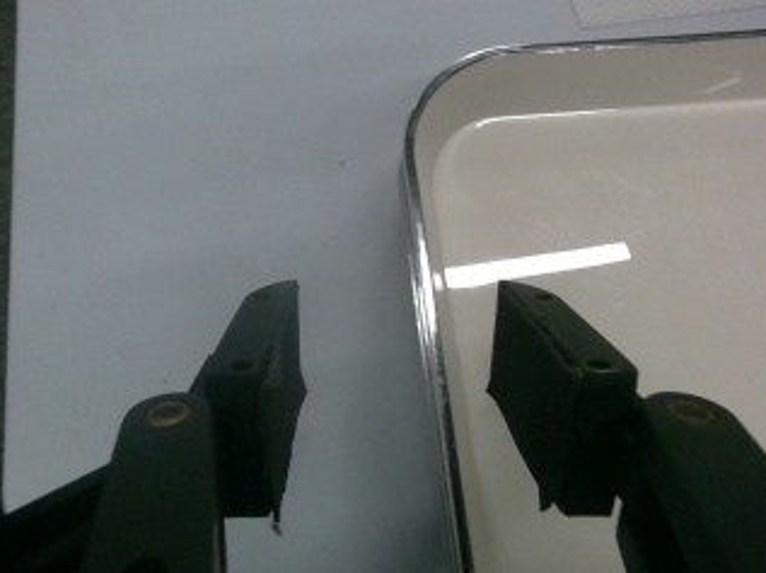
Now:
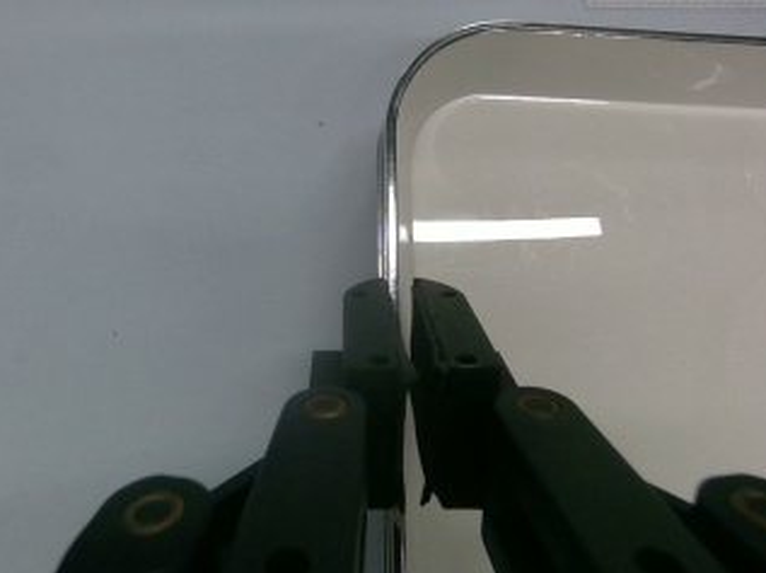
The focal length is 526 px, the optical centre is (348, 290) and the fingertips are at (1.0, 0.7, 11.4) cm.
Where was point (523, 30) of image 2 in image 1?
[524, 52]
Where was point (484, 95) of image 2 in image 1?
[494, 118]
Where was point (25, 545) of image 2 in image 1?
out of view
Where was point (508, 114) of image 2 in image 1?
[521, 133]
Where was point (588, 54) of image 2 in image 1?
[590, 67]
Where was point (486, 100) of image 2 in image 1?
[497, 122]
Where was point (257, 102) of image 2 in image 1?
[280, 151]
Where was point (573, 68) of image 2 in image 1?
[578, 81]
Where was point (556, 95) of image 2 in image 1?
[566, 109]
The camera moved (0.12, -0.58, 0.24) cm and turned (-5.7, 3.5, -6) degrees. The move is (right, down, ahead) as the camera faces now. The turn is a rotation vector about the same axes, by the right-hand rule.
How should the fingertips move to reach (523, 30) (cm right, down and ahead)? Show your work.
Same point in image 1: (524, 52)
Lens distortion: small
With the camera's turn undone = (524, 52) rotated by (5.7, -3.5, 6) degrees = (524, 11)
Shift in y = 11 - 30 = -19 px
Pixels from centre = 11 - 290 = -279 px
Depth = (focal length * move down - pixels from centre * move ahead) / shift = (526 * (-0.58) - (-279) * 0.24) / (-19) = (-305.08 - (-66.96)) / (-19) = -238.12 / (-19) = 12.5 cm
Right of the camera = (x - centre x) * depth / focal length = (523 - 348) * 12.5 / 526 = 4.2 cm
Down from the camera = (y - centre y) * depth / focal length = (30 - 290) * 12.5 / 526 = -6.2 cm
Offset = (right, down, depth) - fingertips = (4.2, -6.2, 12.5) - (1.0, 0.7, 11.4) = (3.2, -6.9, 1.1) cm
Would closing now pinch that exact spot? no
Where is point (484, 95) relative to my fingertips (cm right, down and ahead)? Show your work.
Same point in image 1: (494, 118)
Lens distortion: small
With the camera's turn undone = (494, 118) rotated by (5.7, -3.5, 6) degrees = (485, 77)
Shift in y = 77 - 95 = -18 px
Pixels from centre = 77 - 290 = -213 px
Depth = (focal length * move down - pixels from centre * move ahead) / shift = (526 * (-0.58) - (-213) * 0.24) / (-18) = (-305.08 - (-51.12)) / (-18) = -253.96 / (-18) = 14.1 cm
Right of the camera = (x - centre x) * depth / focal length = (484 - 348) * 14.1 / 526 = 3.6 cm
Down from the camera = (y - centre y) * depth / focal length = (95 - 290) * 14.1 / 526 = -5.2 cm
Offset = (right, down, depth) - fingertips = (3.6, -5.2, 14.1) - (1.0, 0.7, 11.4) = (2.6, -5.9, 2.7) cm
Would closing now pinch that exact spot? no
